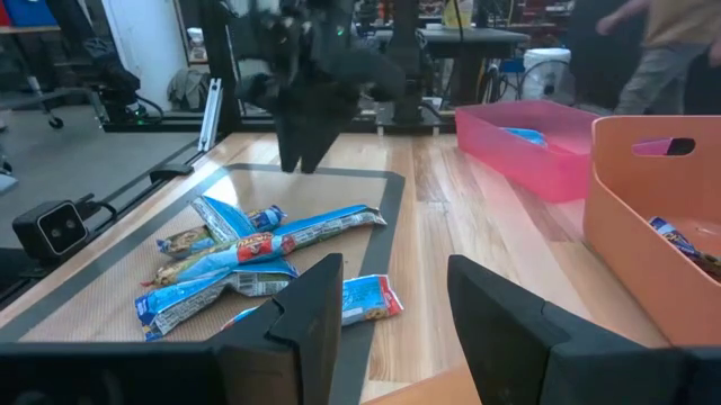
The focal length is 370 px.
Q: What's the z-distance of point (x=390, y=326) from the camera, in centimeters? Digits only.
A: 28.6
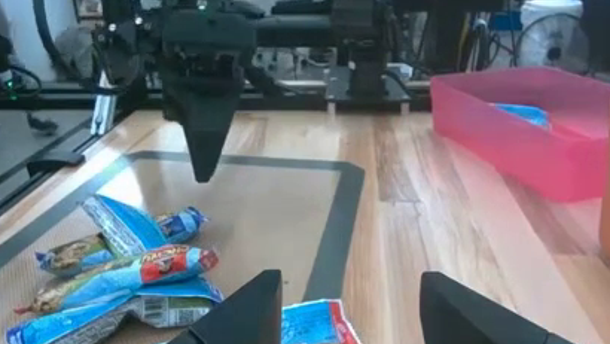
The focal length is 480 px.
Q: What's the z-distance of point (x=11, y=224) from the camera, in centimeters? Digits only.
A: 45.4
